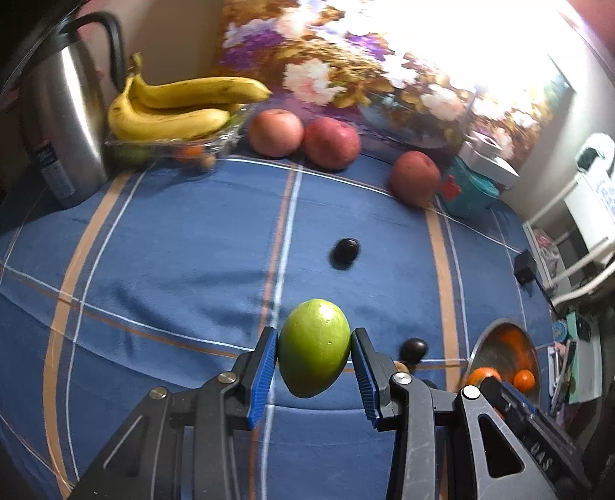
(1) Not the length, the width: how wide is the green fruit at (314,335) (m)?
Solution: That'd be about 0.036 m.
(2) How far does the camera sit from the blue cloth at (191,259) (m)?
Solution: 0.201 m, roughly.
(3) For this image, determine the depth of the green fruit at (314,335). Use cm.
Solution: About 10.7 cm.
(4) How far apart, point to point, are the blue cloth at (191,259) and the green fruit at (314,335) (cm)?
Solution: About 15.3 cm, straight-line.
